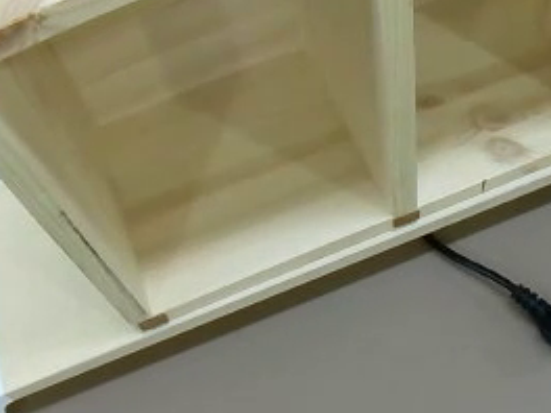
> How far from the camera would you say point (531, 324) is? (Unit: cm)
The depth is 53.0 centimetres.
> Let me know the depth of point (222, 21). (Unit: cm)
Approximately 56.7 centimetres.
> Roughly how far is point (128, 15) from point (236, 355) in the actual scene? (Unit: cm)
Best guess: 26.4 centimetres.
